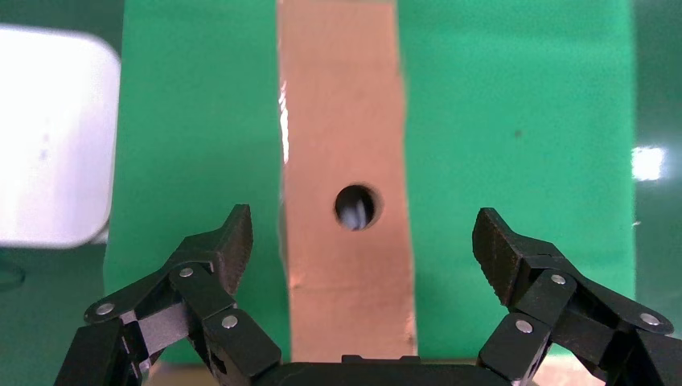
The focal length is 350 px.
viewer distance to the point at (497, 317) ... 0.410m
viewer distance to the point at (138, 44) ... 0.401m
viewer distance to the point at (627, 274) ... 0.418m
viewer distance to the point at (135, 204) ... 0.387m
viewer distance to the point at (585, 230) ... 0.420m
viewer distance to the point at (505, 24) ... 0.439m
